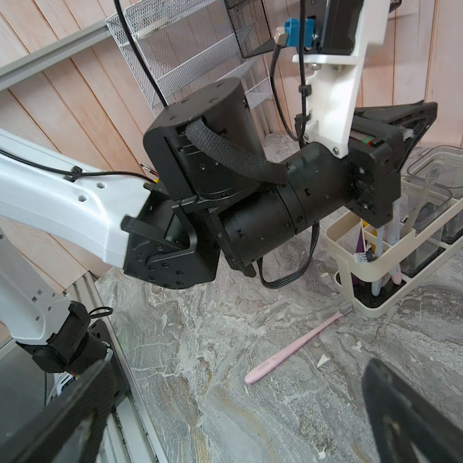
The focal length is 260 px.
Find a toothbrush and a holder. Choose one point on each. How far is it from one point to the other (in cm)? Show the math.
Toothbrush: at (293, 346), depth: about 37.6 cm
Holder: at (389, 249), depth: about 29.9 cm
Gap across the image: about 16.8 cm
Depth gap = 37.6 - 29.9 = 7.7 cm
Straight-line distance = sqrt(gap across the image^2 + depth gap^2) = sqrt(16.8^2 + 7.7^2) = 18.5 cm
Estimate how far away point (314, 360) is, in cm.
35.8
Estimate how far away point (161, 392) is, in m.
0.411
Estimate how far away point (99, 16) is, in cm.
59.2
